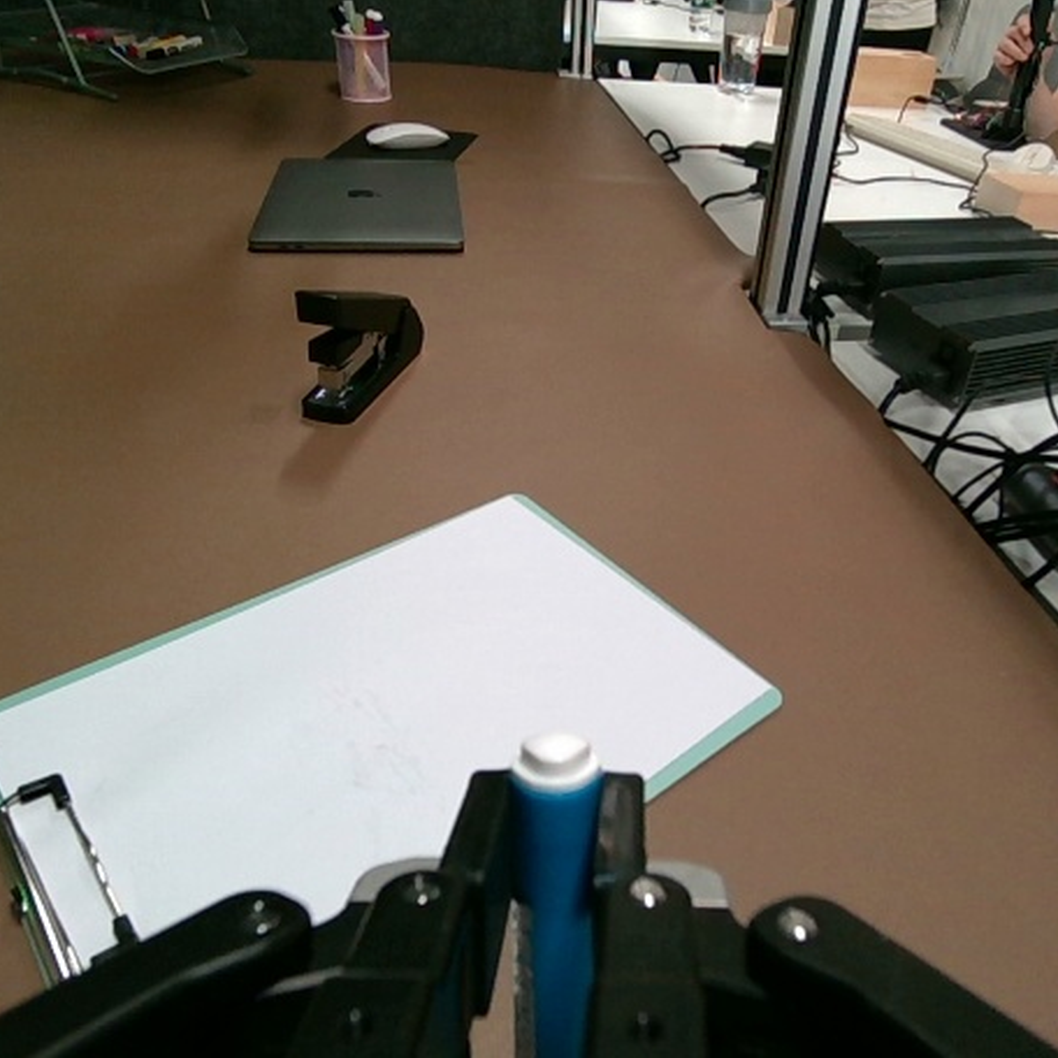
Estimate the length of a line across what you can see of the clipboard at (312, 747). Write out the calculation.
Real size ≈ 30.9 cm
Edges: (10, 862), (674, 610)
Apparent size = √((674 - 10)² + (862 - 610)²) = 710 px
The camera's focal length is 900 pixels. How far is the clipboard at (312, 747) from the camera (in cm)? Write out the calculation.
Depth = focal length · real size / apparent size = 900 · 30.9 / 710 = 39.2 cm
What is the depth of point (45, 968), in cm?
30.9
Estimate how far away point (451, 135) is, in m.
1.315
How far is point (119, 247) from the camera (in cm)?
86.9
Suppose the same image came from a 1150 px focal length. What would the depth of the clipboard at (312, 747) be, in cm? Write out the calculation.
Depth = focal length · real size / apparent size = 1150 · 30.9 / 710 = 50.0 cm
